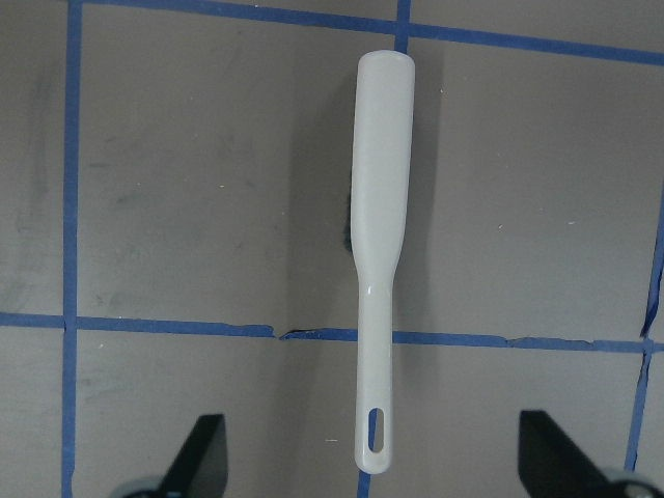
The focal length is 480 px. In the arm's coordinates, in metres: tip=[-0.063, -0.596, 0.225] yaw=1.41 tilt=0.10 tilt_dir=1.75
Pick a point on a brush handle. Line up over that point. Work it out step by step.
Brush handle: pixel (386, 72)
Spot straight below the gripper: (325, 306)
Offset right in the image ≈ 0.039 m
Offset up in the image ≈ 0.164 m
Image right, in the arm's axes = (cos(yaw), sin(yaw)) = (cos(1.41), sin(1.41)) = (0.160, 0.987)
Image up, in the arm's axes = (-sin(yaw), cos(yaw)) = (-0.987, 0.160)
Move = offset right × image right + offset up × image up = 0.039 × (0.160, 0.987) + 0.164 × (-0.987, 0.160) = (-0.156, 0.065) m
New position = tip + move = (-0.063, -0.596) + (-0.156, 0.065) = (-0.219, -0.531) m
Distance to move = √((-0.156)² + 0.065²) = 0.169 m
Lined up before the move (within 0.02 m)? 0.169 ≥ 0.02, so no
